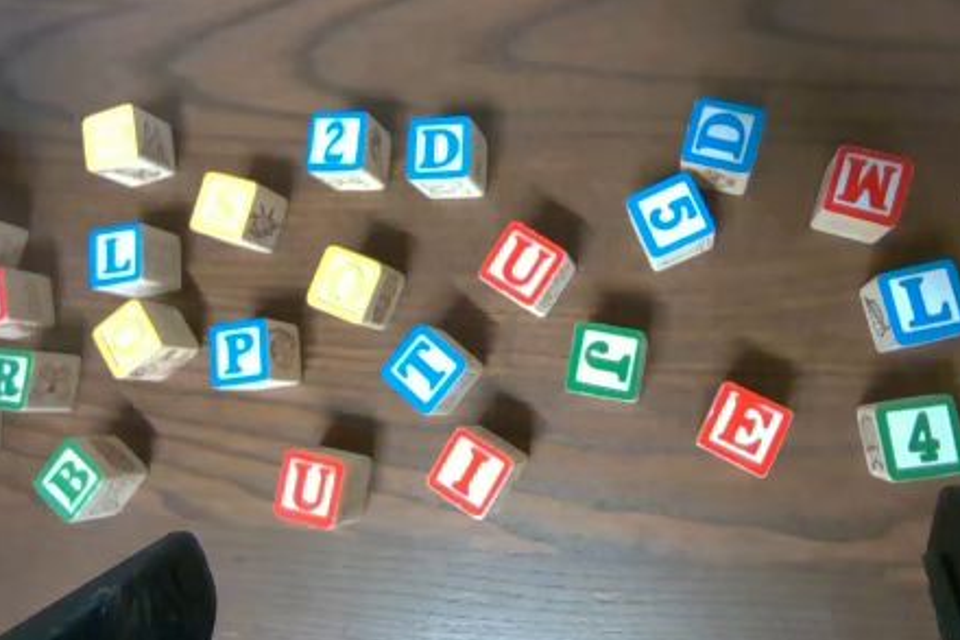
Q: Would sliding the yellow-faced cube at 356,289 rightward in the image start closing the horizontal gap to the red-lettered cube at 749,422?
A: yes
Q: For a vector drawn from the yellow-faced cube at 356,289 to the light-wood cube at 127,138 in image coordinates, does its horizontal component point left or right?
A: left
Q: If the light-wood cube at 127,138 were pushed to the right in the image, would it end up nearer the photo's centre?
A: yes
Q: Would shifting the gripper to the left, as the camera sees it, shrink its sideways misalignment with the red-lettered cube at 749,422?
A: no
